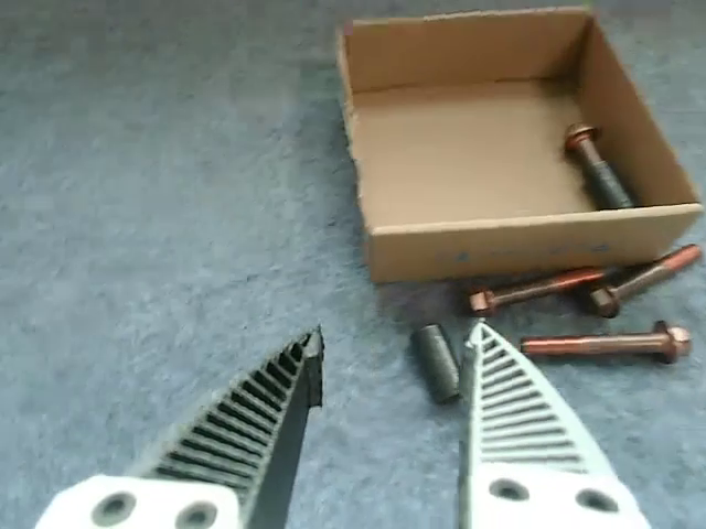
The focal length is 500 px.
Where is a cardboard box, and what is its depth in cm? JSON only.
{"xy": [461, 101], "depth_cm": 32.8}
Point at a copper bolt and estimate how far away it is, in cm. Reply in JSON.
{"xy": [487, 300], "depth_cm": 24.5}
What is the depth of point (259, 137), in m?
0.327
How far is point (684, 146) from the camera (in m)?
0.305
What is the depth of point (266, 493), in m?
0.084
